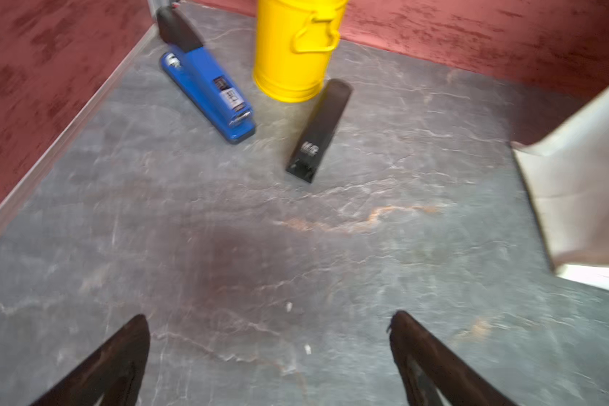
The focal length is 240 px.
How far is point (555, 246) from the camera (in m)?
0.24
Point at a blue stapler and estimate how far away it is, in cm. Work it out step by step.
Pixel: (192, 67)
Edges: (156, 20), (246, 138)
Size in the image = √((246 - 156)² + (138 - 20)²) = 148 px
True size ≈ 14.6 cm
Distance = focal length × true size / size in the image = 240 × 14.6 / 148 = 23.7 cm
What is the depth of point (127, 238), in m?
0.20
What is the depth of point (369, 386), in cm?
17.1
